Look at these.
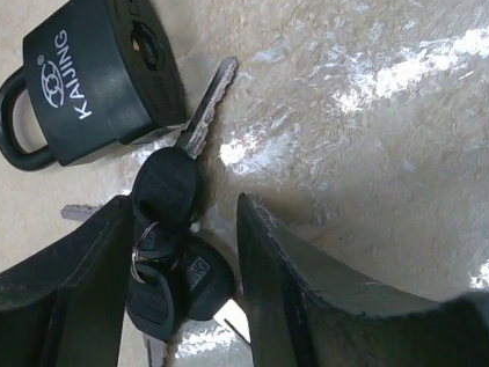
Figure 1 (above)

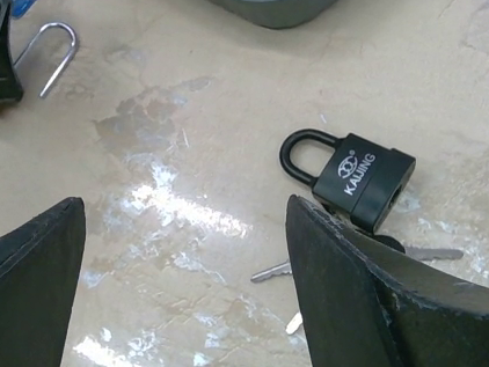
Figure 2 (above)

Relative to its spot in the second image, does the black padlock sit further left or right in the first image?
left

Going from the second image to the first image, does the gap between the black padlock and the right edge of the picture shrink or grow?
grow

